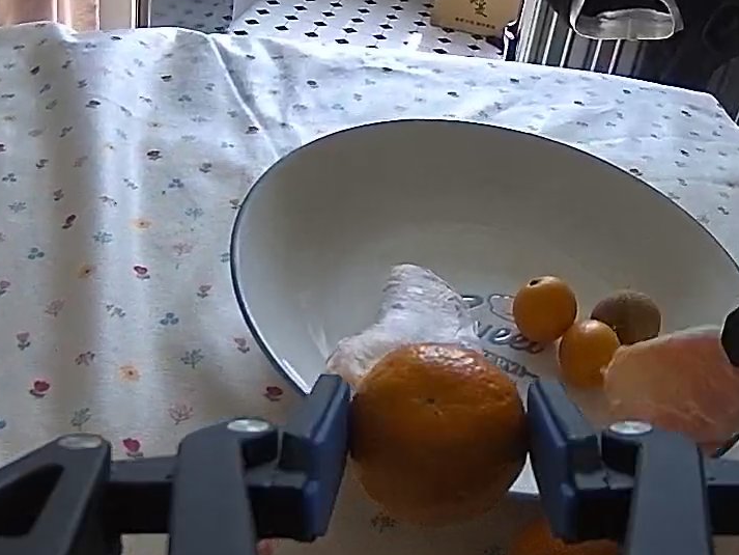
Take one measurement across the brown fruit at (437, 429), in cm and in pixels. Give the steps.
Physical size ~ 3.4 cm
Opposite edges: (437, 344), (437, 524)
Size in pixels = 524 - 344 = 180 px
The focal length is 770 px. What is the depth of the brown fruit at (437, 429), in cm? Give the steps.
Distance = focal length * physical size / size in pixels = 770 * 3.4 / 180 = 14.5 cm
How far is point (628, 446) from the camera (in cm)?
10.1
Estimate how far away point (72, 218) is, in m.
0.301
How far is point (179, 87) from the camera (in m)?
0.420
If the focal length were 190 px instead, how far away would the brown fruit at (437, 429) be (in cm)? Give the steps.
Distance = focal length * physical size / size in pixels = 190 * 3.4 / 180 = 3.6 cm
